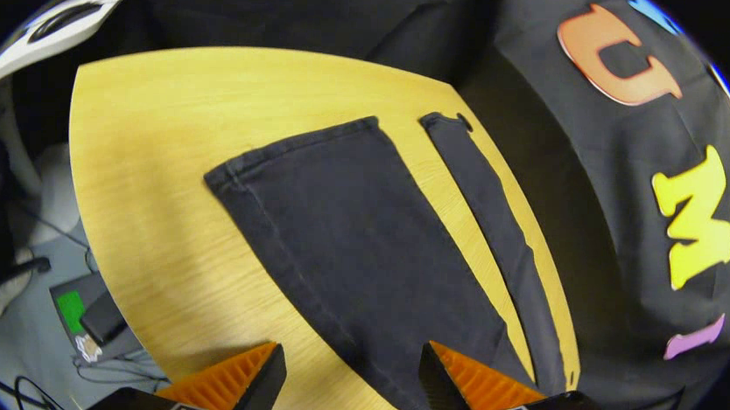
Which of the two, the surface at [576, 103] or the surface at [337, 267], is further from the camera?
the surface at [576, 103]

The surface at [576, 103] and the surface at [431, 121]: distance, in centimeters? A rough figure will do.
approximately 41 cm

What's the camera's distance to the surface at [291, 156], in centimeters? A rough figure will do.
approximately 18 cm

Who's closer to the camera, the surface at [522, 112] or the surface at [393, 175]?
the surface at [393, 175]

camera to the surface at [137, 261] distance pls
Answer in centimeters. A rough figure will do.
approximately 10 cm

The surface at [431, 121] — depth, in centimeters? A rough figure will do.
approximately 37 cm

